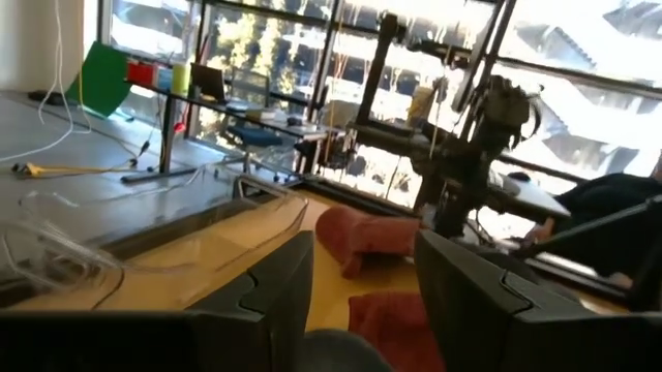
quick check: point [408, 311] or point [322, 86] closer to cam?
point [408, 311]
Is point [633, 203] more in the foreground than point [605, 24]?
yes
Measure how far point [633, 203] and point [408, 311] are from each other. [feet] Leave out the unit.
4.3
Depth to point [341, 282], please. [feet] Leave out the unit.
1.6
Point [131, 66]: less than 3 ft from camera?
no
